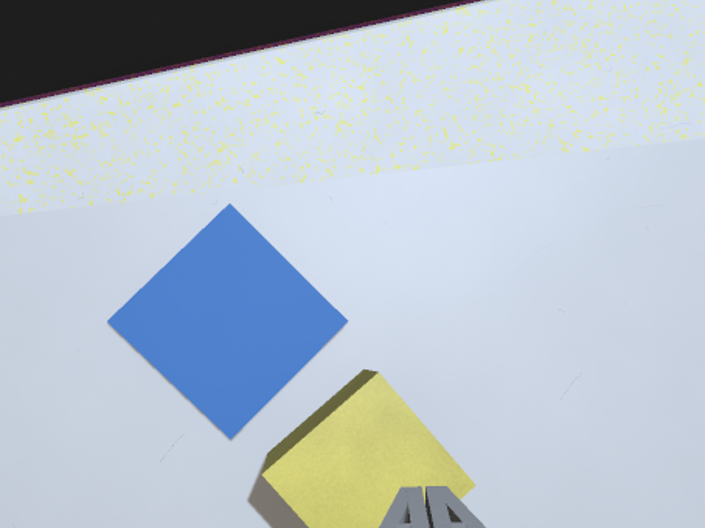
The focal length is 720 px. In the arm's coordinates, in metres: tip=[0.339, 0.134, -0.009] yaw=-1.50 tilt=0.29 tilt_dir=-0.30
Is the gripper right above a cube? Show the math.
Cube: pixel (357, 465)
Going straight down, the gripper lands at: (375, 460)
Error right in the picture: about -0.006 m
Error up in the picture: about -0.002 m
Picture right, in the arm's axes = (cos(yaw), sin(yaw)) = (cos(-1.50), sin(-1.50)) = (0.071, -0.997)
Picture up, in the arm's axes = (-sin(yaw), cos(yaw)) = (0.997, 0.071)
Move = error right * picture right + error up * picture up = -0.006 * (0.071, -0.997) + (-0.002) * (0.997, 0.071) = (-0.002, 0.006) m
Target = tip + move = (0.339, 0.134) + (-0.002, 0.006) = (0.337, 0.140) m
Length of the move = sqrt((-0.002)^2 + 0.006^2) = 0.006 m
Lined up (within 0.02 m)? 0.006 < 0.02, so yes
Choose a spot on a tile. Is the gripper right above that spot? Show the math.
Tile: pixel (229, 320)
Going straight down, the gripper lands at: (375, 460)
Error right in the picture: about -0.050 m
Error up in the picture: about 0.048 m
Picture right, in the arm's axes = (cos(yaw), sin(yaw)) = (cos(-1.50), sin(-1.50)) = (0.071, -0.997)
Picture up, in the arm's axes = (-sin(yaw), cos(yaw)) = (0.997, 0.071)
Move = error right * picture right + error up * picture up = -0.050 * (0.071, -0.997) + 0.048 * (0.997, 0.071) = (0.044, 0.053) m
Target = tip + move = (0.339, 0.134) + (0.044, 0.053) = (0.383, 0.187) m
Length of the move = sqrt(0.044^2 + 0.053^2) = 0.069 m
Lined up (within 0.02 m)? 0.069 >= 0.02, so no
